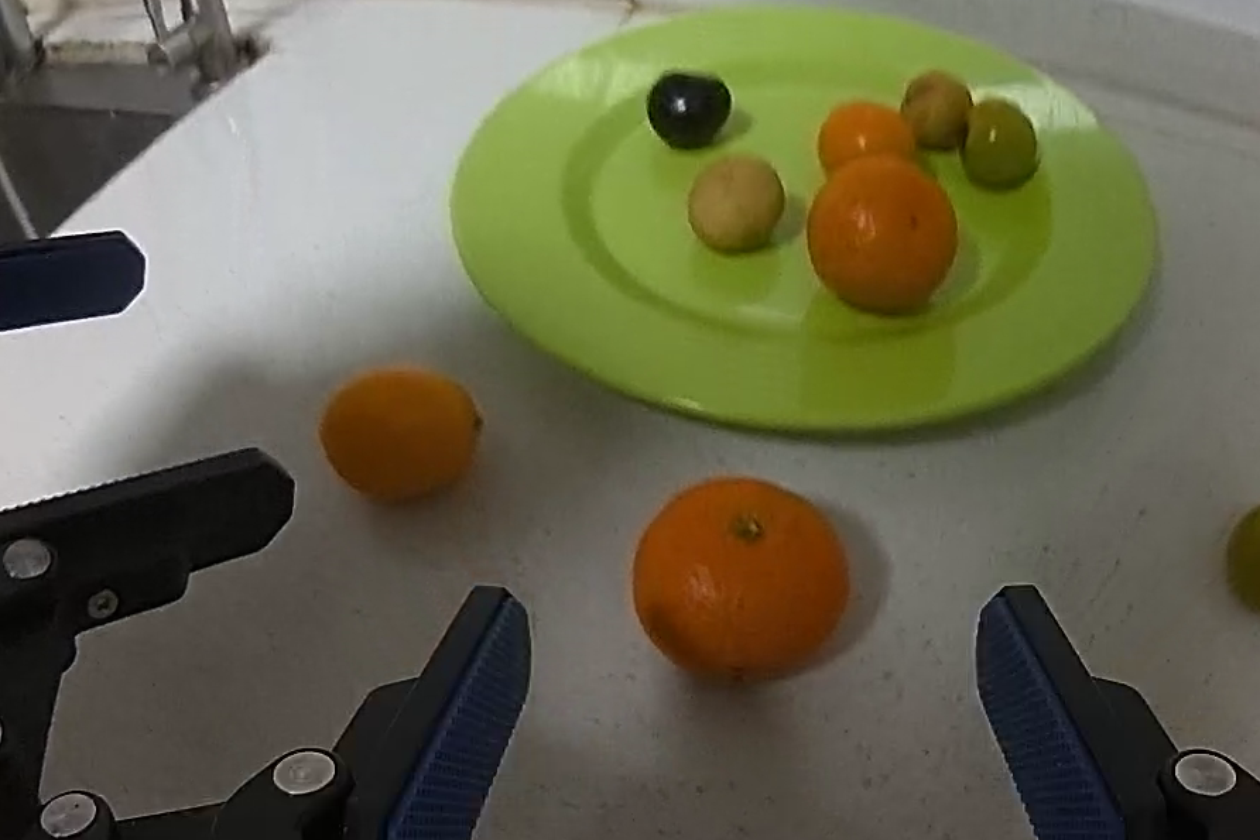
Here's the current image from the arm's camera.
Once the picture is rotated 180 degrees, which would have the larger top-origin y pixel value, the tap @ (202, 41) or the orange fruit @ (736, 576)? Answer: the tap
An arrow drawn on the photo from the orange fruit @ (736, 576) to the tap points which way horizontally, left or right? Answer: left
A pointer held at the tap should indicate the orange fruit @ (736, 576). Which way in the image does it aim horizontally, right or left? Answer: right
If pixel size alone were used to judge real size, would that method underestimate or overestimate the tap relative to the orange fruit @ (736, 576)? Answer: underestimate
